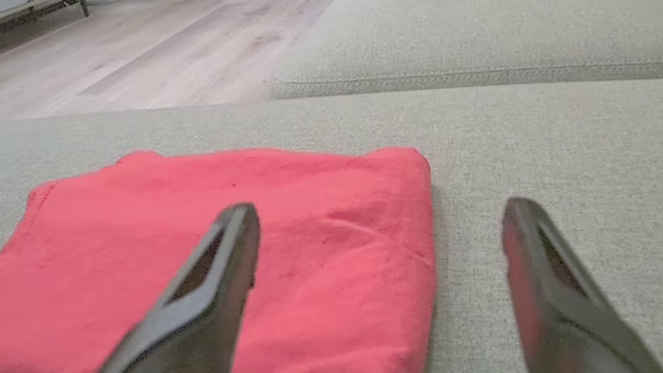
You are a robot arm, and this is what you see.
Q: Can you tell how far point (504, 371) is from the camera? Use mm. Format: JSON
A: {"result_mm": 219}
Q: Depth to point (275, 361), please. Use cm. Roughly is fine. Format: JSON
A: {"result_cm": 21}
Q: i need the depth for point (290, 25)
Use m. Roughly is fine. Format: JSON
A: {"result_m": 2.36}
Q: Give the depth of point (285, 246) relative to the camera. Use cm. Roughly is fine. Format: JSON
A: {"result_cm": 25}
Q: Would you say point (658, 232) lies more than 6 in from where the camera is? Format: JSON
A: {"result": true}
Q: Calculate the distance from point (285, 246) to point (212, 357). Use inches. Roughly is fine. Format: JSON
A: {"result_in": 7}
